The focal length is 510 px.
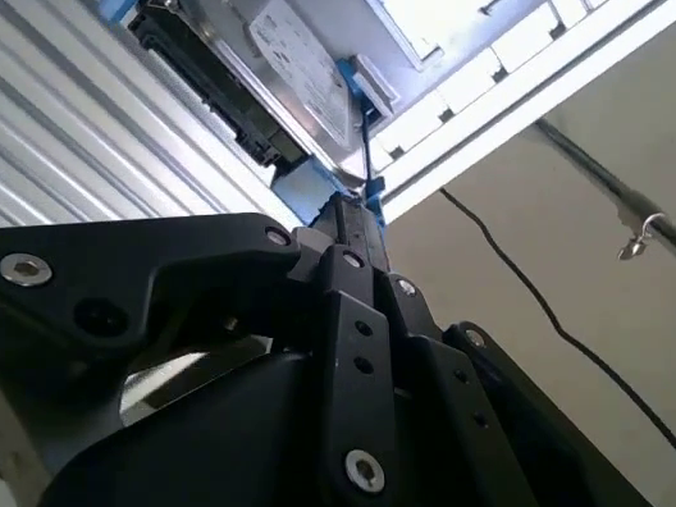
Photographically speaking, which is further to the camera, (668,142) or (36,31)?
(668,142)

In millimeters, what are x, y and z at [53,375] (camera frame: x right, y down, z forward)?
(-38, 16, 67)

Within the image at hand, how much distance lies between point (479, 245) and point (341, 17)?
114.7cm

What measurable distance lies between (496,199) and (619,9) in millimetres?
1004

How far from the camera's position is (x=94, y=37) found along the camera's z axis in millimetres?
293

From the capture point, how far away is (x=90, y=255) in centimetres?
8.0

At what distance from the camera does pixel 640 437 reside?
184.3 cm

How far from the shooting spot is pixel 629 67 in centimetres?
107.3

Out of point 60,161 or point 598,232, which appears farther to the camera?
point 598,232

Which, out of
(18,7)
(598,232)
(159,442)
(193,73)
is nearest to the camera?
(159,442)

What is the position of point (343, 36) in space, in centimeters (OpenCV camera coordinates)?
(0.3, -12.4, 28.7)

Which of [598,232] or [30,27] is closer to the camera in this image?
[30,27]

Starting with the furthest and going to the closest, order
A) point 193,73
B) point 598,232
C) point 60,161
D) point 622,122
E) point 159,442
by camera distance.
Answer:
point 598,232, point 622,122, point 60,161, point 193,73, point 159,442

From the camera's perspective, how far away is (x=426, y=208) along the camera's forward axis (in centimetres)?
128.2

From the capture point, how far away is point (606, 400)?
5.751 ft

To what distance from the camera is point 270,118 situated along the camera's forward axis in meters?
0.17

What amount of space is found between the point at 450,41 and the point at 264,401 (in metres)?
0.27

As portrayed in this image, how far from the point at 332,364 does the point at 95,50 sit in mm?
294

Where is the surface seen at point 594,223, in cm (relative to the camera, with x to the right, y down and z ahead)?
(66.8, -7.9, 132.1)

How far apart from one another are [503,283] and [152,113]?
128.7 cm

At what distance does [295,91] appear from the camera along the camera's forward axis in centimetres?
19.3

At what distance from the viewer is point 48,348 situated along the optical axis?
0.07 metres

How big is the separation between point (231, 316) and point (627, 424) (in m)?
2.09
